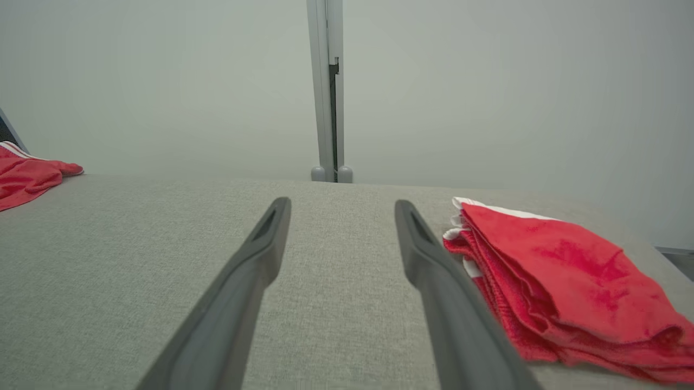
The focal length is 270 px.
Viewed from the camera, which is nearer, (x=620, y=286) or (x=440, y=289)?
(x=440, y=289)

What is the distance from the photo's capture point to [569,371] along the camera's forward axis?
169 millimetres

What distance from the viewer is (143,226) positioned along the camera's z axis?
0.304m

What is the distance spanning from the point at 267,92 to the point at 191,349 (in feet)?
2.037

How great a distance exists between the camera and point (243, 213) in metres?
0.324

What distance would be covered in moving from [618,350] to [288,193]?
34.7 cm

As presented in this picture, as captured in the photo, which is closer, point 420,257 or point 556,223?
point 420,257

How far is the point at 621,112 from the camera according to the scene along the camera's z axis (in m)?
0.516

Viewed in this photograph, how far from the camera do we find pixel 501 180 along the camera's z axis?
0.638 metres

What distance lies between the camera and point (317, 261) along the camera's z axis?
0.825 feet

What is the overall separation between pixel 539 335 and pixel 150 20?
0.807 m

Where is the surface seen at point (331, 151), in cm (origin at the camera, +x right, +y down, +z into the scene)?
(-3.6, -10.1, 66.5)

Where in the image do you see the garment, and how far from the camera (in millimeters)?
[564, 271], 188 millimeters

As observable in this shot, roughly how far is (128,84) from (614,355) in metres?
0.927

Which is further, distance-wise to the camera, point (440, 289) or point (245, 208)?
point (245, 208)

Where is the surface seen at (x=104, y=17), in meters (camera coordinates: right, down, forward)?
(-0.532, -0.385, 0.555)

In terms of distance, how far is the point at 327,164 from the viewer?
683mm

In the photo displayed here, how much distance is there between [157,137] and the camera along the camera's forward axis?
2.313 feet
